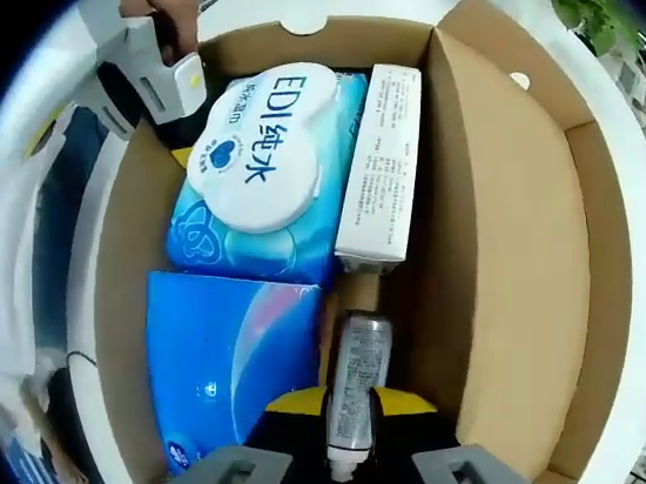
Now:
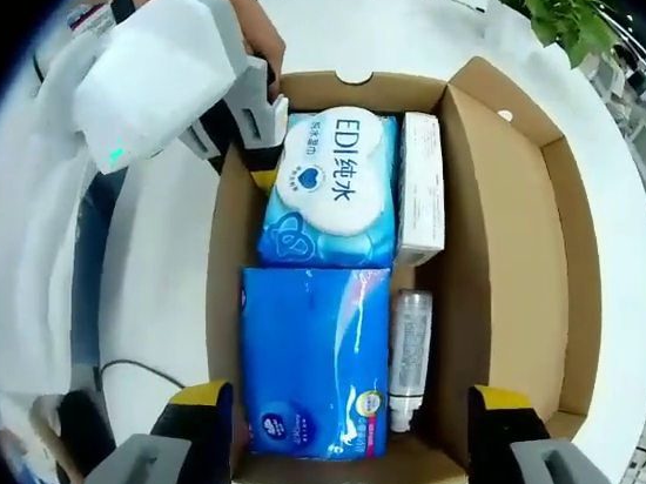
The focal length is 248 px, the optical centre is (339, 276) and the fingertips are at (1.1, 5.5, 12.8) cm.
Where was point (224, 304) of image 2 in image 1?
[126, 312]
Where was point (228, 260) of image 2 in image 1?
[136, 259]
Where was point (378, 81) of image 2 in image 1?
[337, 28]
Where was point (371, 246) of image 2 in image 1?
[294, 248]
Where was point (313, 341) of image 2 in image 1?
[211, 372]
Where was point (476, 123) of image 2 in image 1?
[470, 76]
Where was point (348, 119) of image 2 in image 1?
[291, 76]
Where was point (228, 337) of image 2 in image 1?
[136, 350]
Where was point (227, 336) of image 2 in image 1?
[133, 349]
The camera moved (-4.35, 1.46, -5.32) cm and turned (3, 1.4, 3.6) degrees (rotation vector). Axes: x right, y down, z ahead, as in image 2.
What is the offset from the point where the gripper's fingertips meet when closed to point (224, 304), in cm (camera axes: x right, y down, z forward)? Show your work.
In image 1: (126, 312)
Lens distortion: too large to triangulate
Depth by eye ~ 13.9 cm
Right of the camera ~ -7.0 cm
Down from the camera ~ 1.7 cm
From the fingertips = (right, down, depth) - fingertips = (-7.0, 1.7, 13.9) - (1.1, 5.5, 12.8) = (-8.1, -3.8, 1.1) cm
Would closing now pinch that exact spot? no
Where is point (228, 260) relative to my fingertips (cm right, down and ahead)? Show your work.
In image 1: (136, 259)
Lens distortion: too large to triangulate
Depth by eye ~ 14.6 cm
Right of the camera ~ -7.1 cm
Down from the camera ~ -1.0 cm
From the fingertips = (right, down, depth) - fingertips = (-7.1, -1.0, 14.6) - (1.1, 5.5, 12.8) = (-8.2, -6.5, 1.8) cm
Would closing now pinch that exact spot? no
